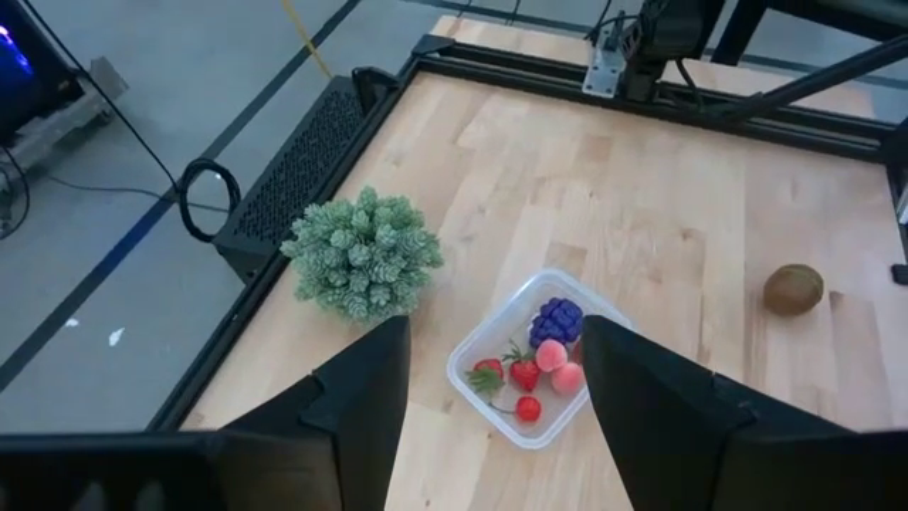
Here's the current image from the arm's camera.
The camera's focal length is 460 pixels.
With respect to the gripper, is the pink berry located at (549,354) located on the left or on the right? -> Right
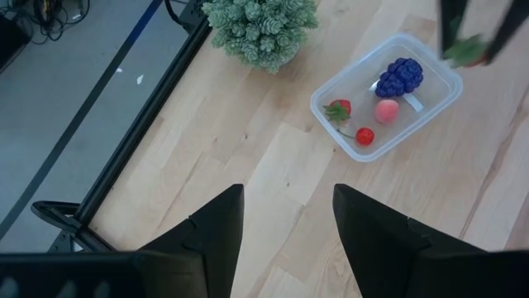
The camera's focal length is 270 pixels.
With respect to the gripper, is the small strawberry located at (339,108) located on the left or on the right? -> Right
